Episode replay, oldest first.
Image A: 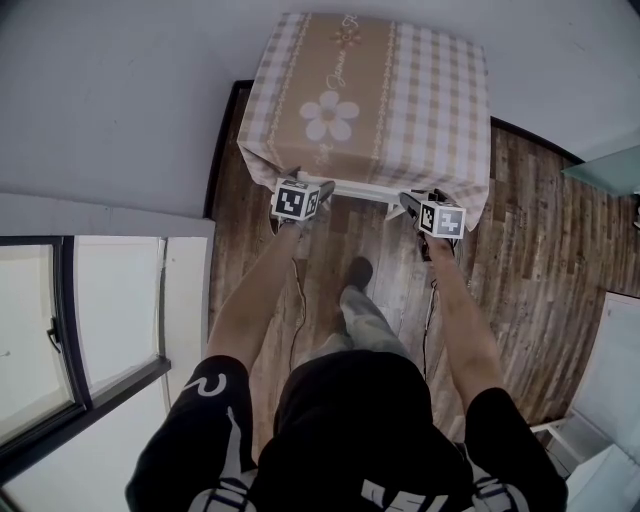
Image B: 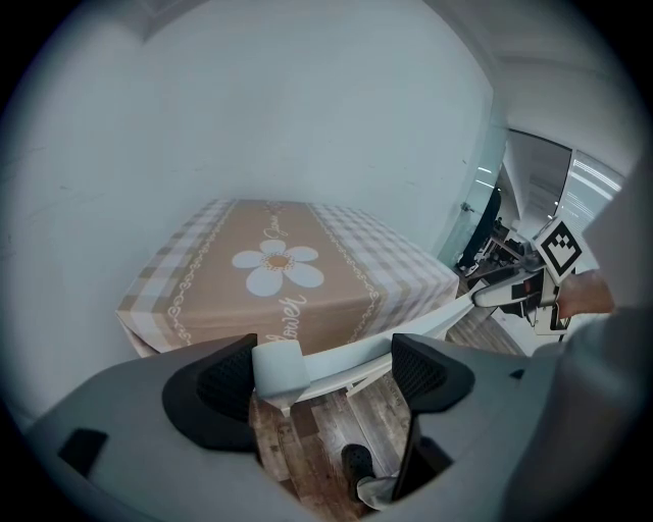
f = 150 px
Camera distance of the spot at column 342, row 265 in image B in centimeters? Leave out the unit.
32.7

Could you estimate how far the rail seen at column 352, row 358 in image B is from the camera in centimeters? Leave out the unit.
9.2

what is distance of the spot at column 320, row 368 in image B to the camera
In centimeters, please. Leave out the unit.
8.3

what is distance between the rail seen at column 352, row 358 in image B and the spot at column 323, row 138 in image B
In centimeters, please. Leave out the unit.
85.2

